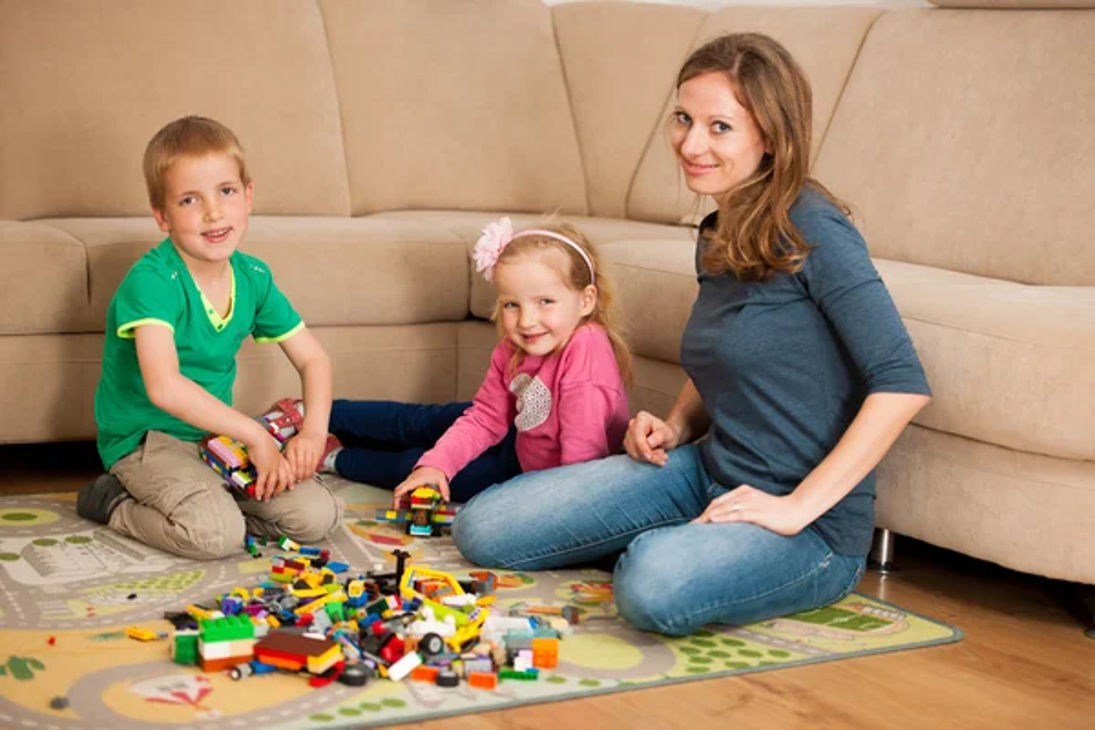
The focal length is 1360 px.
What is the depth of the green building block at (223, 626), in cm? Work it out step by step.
Endpoints: (198, 631), (254, 625)
Actual span ≈ 6.8 cm
Span in the image = √((254 - 198)² + (631 - 625)²) = 56 px
Depth = focal length × actual span / span in the image = 1360 × 6.8 / 56 = 165.1 cm
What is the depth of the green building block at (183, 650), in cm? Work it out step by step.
Endpoints: (185, 630), (185, 665)
Actual span ≈ 4.3 cm
Span in the image = 665 - 630 = 35 px
Depth = focal length × actual span / span in the image = 1360 × 4.3 / 35 = 167.1 cm
